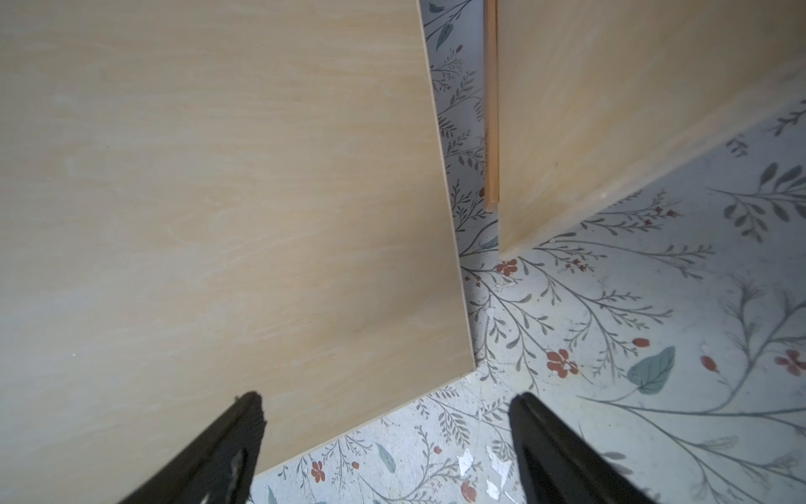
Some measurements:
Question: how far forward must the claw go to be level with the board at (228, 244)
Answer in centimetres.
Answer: 7.1 cm

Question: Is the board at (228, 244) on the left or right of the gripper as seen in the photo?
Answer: left

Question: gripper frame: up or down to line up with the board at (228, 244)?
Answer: up

